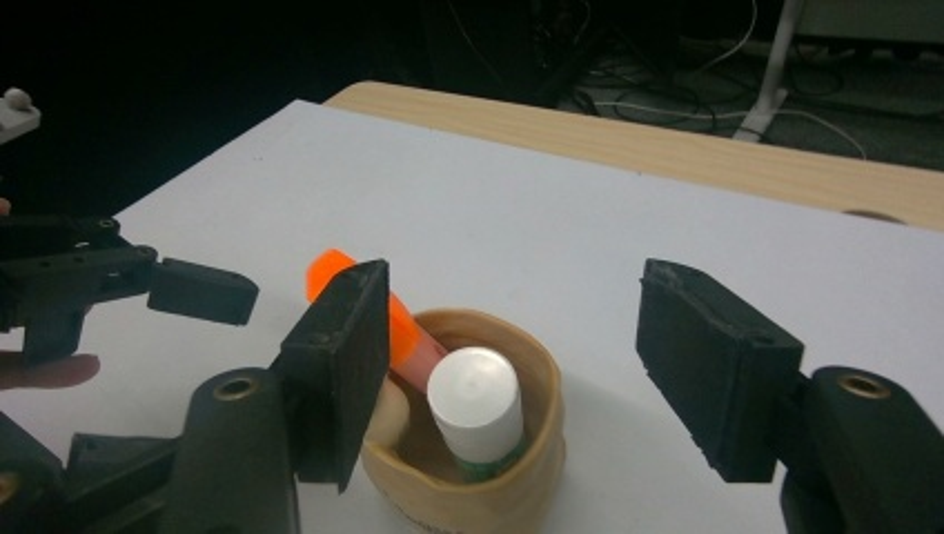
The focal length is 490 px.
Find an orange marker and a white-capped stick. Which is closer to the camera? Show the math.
Orange marker: at (404, 343), depth ≈ 16.0 cm
White-capped stick: at (475, 399), depth ≈ 13.0 cm
Comparison: 13.0 < 16.0
Closer: white-capped stick
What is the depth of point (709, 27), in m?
1.59
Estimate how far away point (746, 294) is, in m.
0.26
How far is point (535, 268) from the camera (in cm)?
30.4
